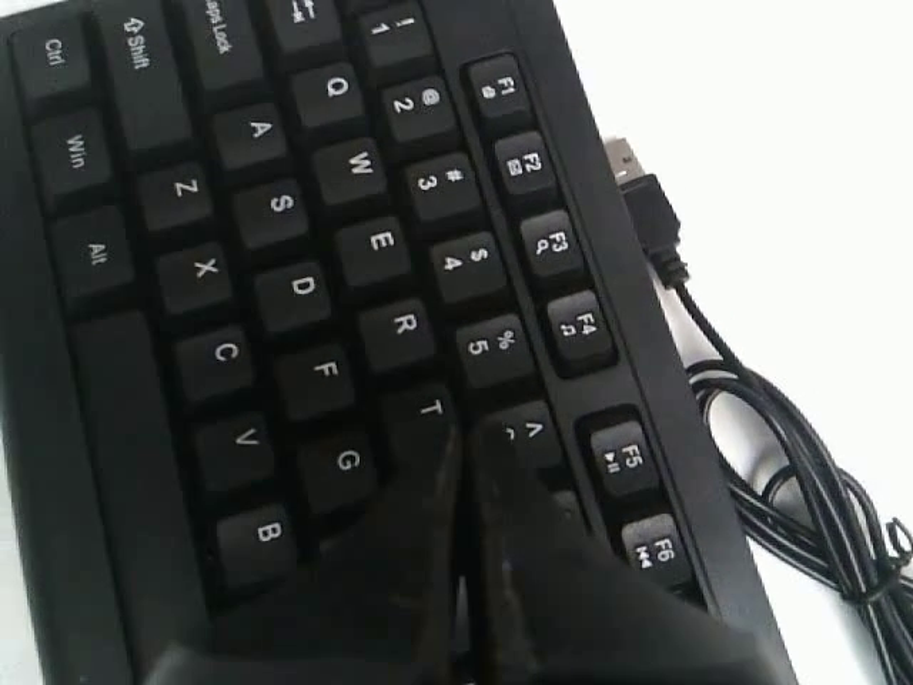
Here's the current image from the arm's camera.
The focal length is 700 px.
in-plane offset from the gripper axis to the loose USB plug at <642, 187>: Right 5 cm, up 4 cm.
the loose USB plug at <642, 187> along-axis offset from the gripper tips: 7 cm.
